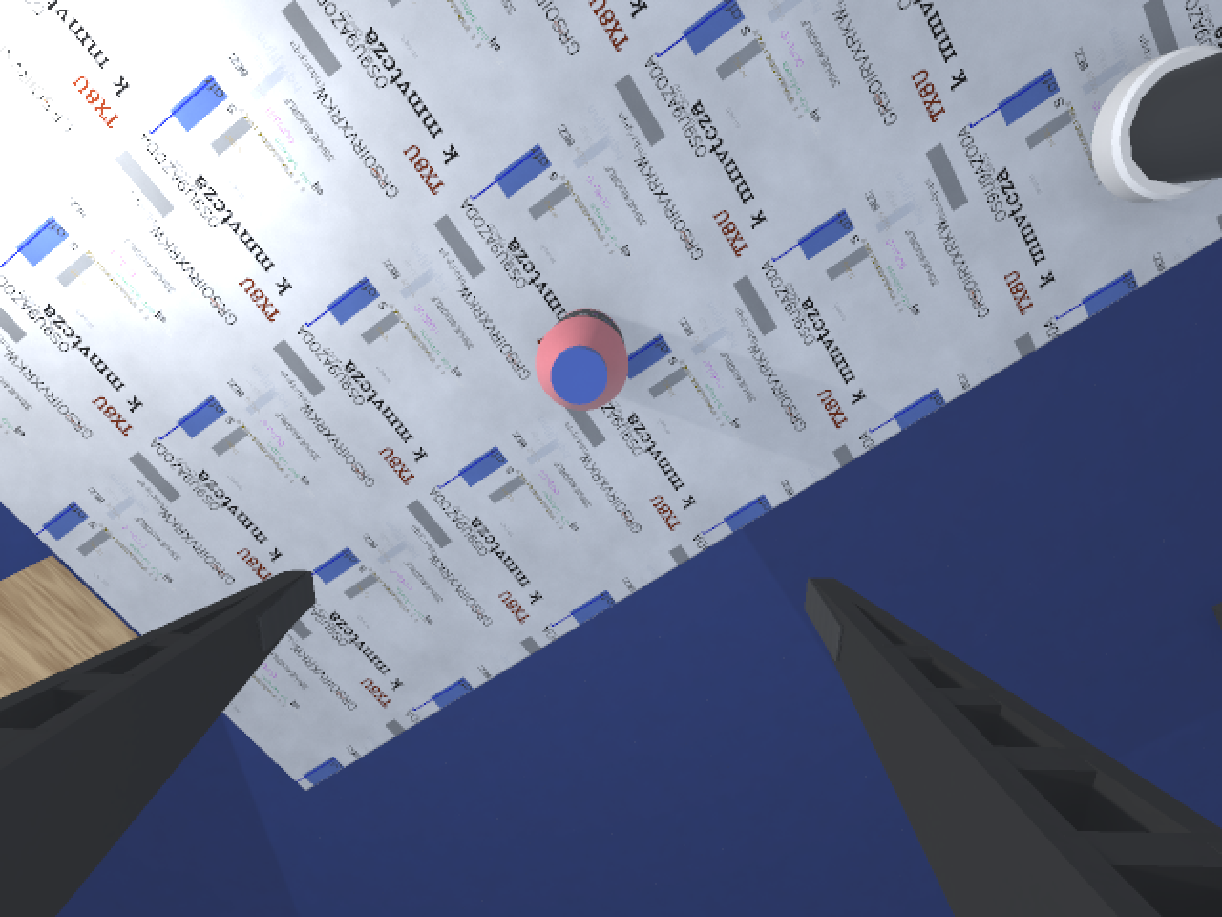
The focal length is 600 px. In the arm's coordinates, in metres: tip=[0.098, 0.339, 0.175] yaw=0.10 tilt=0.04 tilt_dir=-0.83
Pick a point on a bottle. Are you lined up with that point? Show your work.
Bottle: pixel (583, 363)
Where the gripper would land: (591, 372)
Offset right in the image ≈ -0.004 m
Offset up in the image ≈ 0.004 m
Image right, in the arm's axes = (cos(yaw), sin(yaw)) = (cos(0.10), sin(0.10)) = (0.995, 0.100)
Image up, in the arm's axes = (-sin(yaw), cos(yaw)) = (-0.100, 0.995)
Move = offset right × image right + offset up × image up = -0.004 × (0.995, 0.100) + 0.004 × (-0.100, 0.995) = (-0.004, 0.004) m
New position = tip + move = (0.098, 0.339) + (-0.004, 0.004) = (0.094, 0.343) m
Distance to move = √((-0.004)² + 0.004²) = 0.006 m
Lined up (within 0.02 m)? 0.006 < 0.02, so yes
